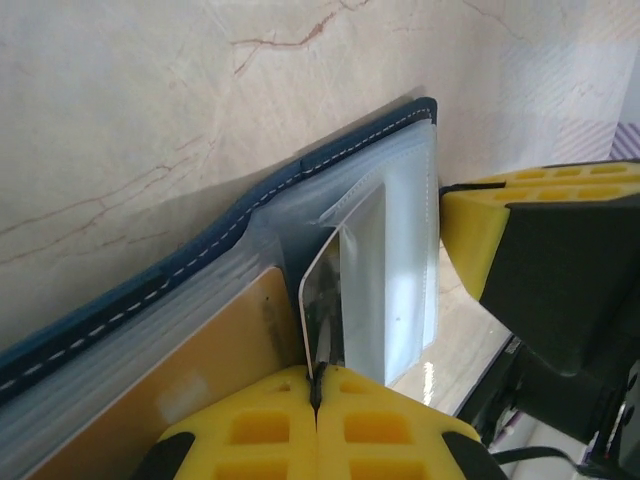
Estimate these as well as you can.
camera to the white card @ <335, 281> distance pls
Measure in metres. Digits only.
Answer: 0.104
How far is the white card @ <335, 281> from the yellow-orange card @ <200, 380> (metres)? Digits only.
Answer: 0.042
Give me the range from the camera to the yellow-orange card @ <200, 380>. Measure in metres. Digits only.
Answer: 0.077
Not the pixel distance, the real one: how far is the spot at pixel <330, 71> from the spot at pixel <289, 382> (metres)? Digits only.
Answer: 0.072
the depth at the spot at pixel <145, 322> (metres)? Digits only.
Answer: 0.073
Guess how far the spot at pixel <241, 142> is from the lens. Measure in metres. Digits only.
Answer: 0.082
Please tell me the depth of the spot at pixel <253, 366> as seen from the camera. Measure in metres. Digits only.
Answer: 0.087
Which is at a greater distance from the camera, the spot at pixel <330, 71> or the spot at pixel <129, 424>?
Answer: spot at pixel <330, 71>
